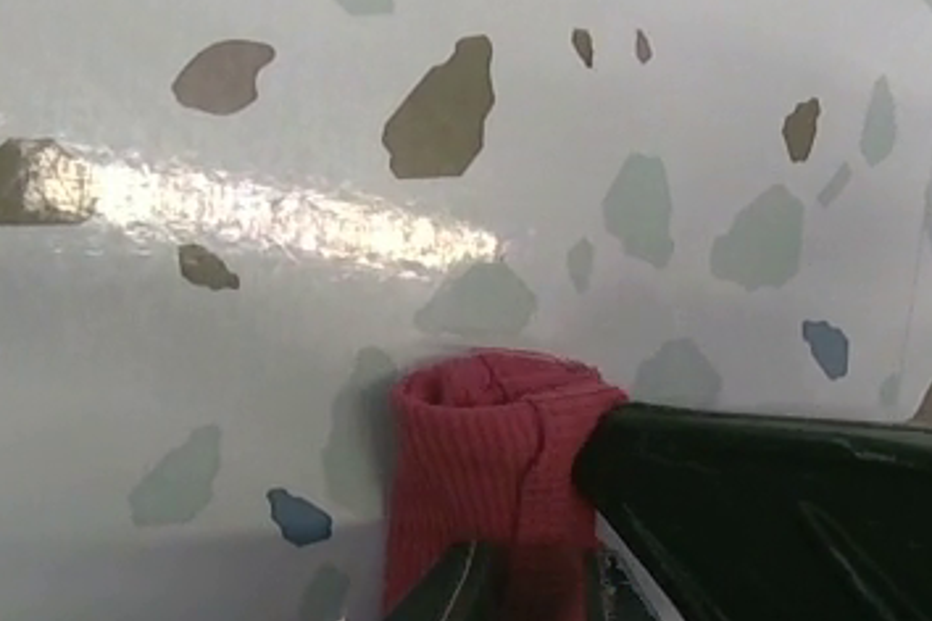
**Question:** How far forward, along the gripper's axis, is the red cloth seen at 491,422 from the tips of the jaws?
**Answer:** 1.5 centimetres.

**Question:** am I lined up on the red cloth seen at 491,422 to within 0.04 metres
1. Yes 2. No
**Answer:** 1. Yes

